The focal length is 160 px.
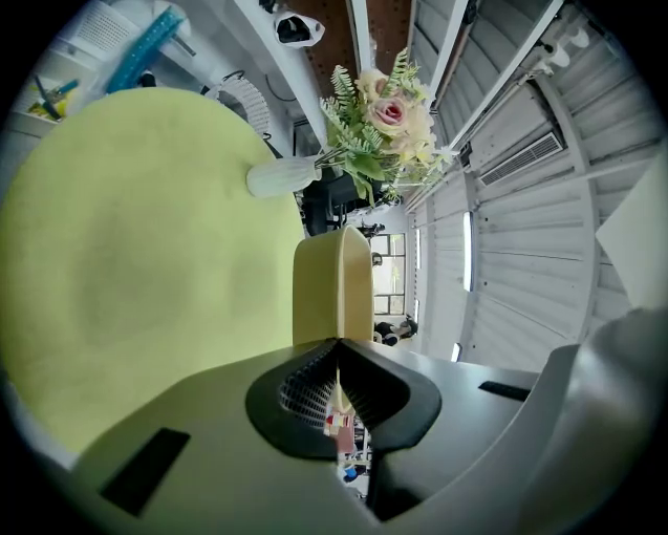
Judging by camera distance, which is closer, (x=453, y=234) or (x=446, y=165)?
(x=446, y=165)

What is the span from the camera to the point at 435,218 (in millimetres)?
4108

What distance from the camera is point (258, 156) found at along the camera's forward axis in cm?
26.8

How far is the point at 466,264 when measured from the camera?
2.191 meters

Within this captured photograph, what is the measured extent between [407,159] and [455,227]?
4073mm

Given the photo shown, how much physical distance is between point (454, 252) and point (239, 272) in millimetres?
4233

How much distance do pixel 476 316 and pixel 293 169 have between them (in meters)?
3.618

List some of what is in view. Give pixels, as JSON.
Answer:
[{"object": "table", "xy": [145, 239]}, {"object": "container", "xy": [331, 282]}]

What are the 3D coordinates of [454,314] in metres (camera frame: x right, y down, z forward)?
(2.861, 1.125, 3.166)

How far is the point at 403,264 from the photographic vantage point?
492.5 centimetres

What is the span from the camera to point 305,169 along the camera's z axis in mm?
227

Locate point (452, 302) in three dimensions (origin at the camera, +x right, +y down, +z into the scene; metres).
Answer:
(2.888, 0.872, 3.306)

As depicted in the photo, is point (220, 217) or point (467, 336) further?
point (467, 336)

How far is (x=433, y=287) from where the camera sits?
4401mm

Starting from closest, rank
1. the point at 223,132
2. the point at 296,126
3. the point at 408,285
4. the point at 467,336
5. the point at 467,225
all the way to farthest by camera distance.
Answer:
the point at 223,132 < the point at 296,126 < the point at 467,225 < the point at 467,336 < the point at 408,285

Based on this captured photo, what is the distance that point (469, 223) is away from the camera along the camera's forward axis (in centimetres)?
198.8

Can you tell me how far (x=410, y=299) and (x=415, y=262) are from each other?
1.242m

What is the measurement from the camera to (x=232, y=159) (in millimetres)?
207
